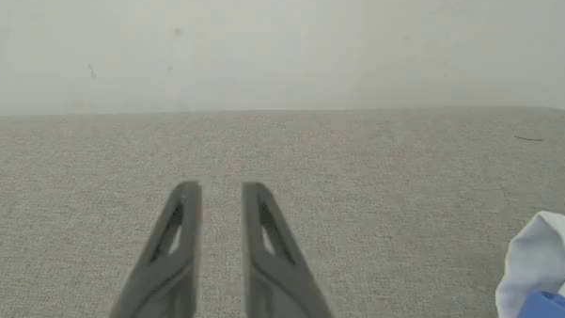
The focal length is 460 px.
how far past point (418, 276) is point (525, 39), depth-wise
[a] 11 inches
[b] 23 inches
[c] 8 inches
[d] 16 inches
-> a
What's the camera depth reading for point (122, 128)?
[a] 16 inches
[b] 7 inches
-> a
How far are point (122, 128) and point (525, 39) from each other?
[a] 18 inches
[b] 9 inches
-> a
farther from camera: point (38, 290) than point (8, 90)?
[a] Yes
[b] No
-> b
